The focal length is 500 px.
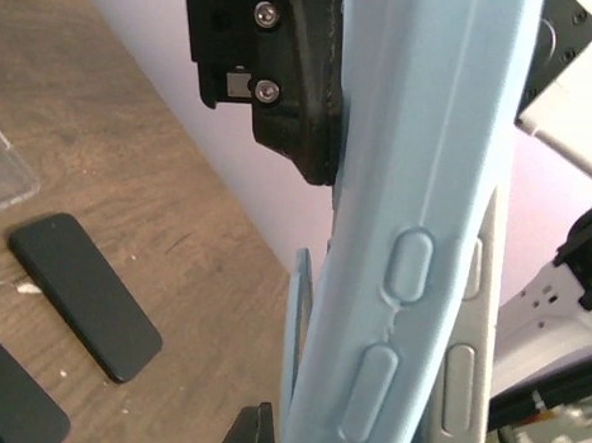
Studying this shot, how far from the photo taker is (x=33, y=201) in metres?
0.420

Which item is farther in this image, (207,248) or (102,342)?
(207,248)

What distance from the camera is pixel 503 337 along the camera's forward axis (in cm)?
44.0

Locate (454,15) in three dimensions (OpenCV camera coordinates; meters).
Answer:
(0.015, -0.019, 0.047)

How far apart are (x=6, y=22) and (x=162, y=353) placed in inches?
15.22

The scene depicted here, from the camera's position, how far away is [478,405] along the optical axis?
2.59 inches

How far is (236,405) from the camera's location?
492 millimetres

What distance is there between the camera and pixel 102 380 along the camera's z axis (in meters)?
0.376

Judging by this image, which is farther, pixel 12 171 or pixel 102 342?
pixel 12 171

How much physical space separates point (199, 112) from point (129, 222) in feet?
1.068

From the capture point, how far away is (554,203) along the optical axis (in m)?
0.715

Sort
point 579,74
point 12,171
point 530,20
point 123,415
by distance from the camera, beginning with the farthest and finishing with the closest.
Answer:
point 12,171 → point 123,415 → point 579,74 → point 530,20

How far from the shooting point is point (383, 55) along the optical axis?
4.9 centimetres

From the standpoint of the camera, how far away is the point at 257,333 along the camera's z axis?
0.602 m

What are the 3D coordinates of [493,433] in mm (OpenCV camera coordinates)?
(379, 406, 922)

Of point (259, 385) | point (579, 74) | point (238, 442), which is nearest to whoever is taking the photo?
point (238, 442)

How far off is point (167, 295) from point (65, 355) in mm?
146

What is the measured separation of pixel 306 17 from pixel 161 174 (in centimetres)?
54.5

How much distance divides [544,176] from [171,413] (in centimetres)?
59.2

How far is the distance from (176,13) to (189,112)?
143mm

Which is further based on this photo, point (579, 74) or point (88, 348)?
point (88, 348)

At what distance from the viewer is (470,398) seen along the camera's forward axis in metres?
0.065

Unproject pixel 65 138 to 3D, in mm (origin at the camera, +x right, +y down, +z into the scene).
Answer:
(-233, -83, 503)
